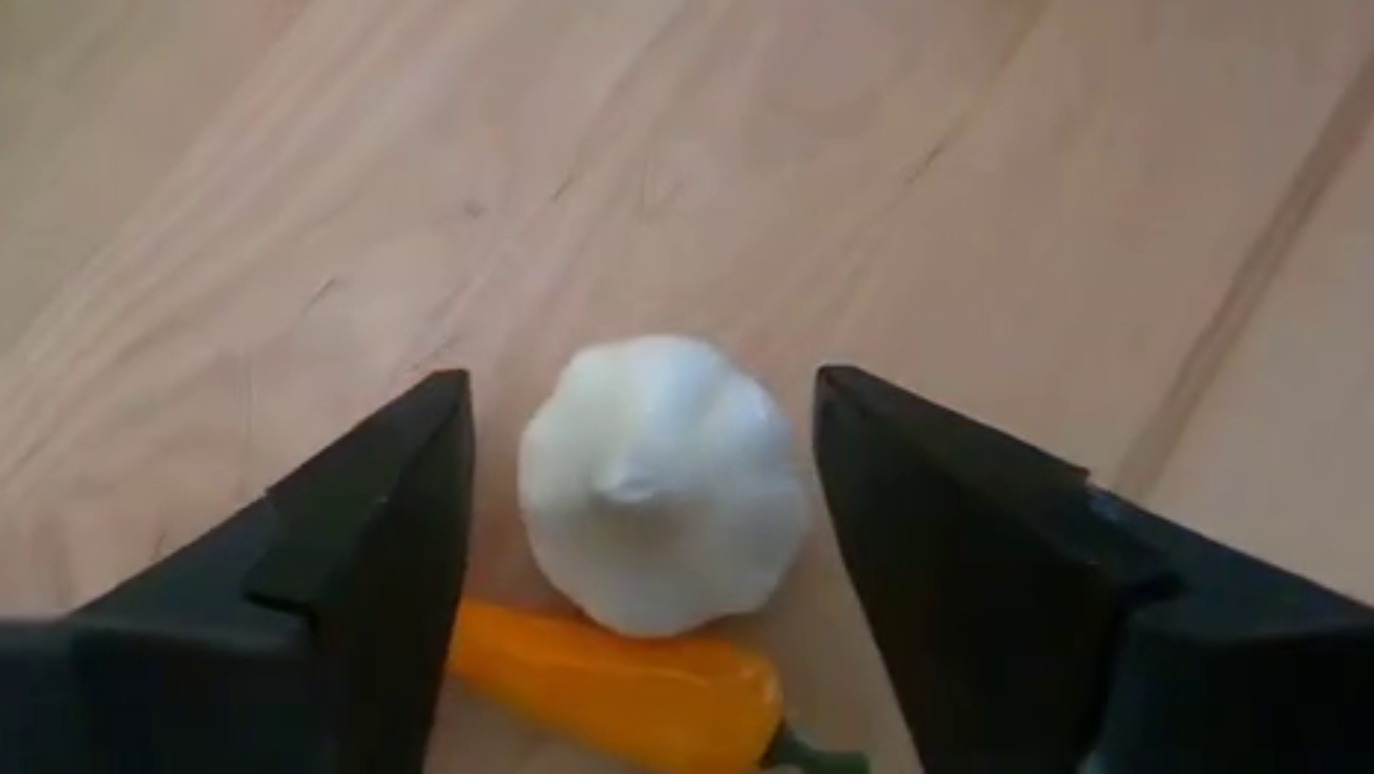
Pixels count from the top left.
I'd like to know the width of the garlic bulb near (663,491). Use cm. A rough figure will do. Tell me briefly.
The real-world width of the garlic bulb near (663,491) is close to 3 centimeters.

